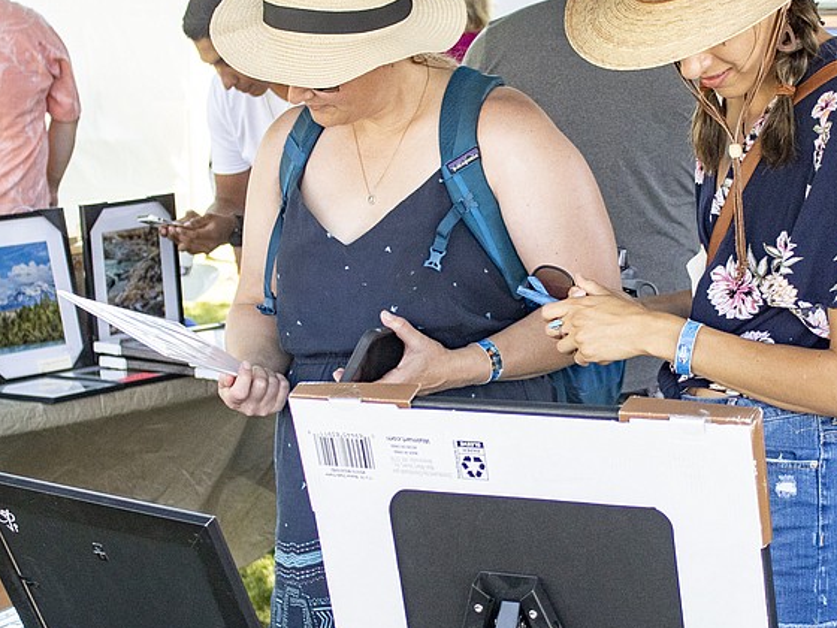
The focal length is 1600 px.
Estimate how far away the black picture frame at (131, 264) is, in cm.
366.0
